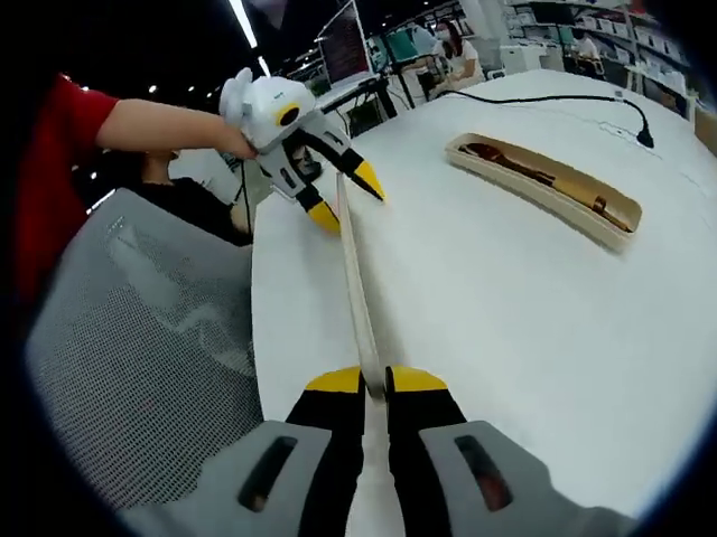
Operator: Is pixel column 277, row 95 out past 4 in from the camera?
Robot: yes
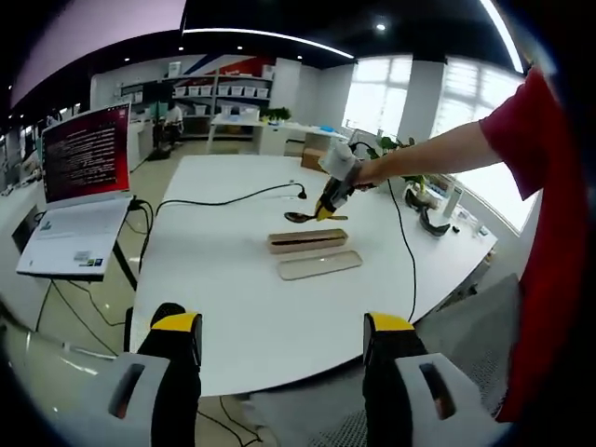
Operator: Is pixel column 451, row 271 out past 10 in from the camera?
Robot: yes
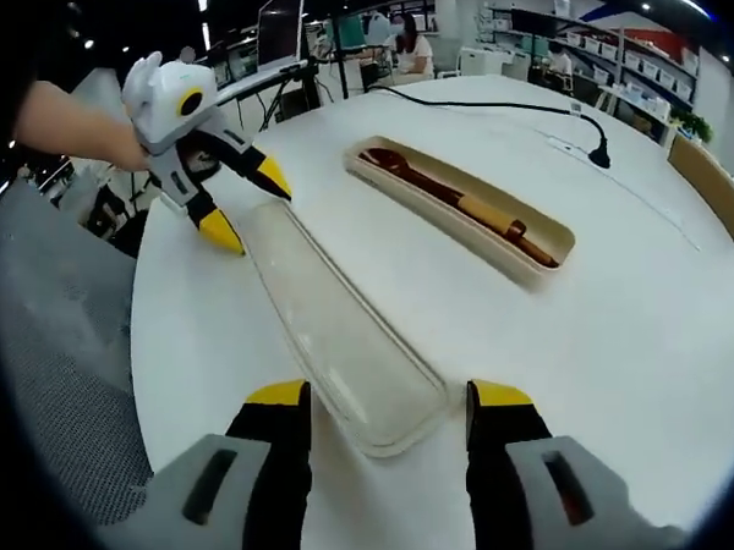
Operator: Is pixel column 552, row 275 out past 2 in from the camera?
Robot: yes
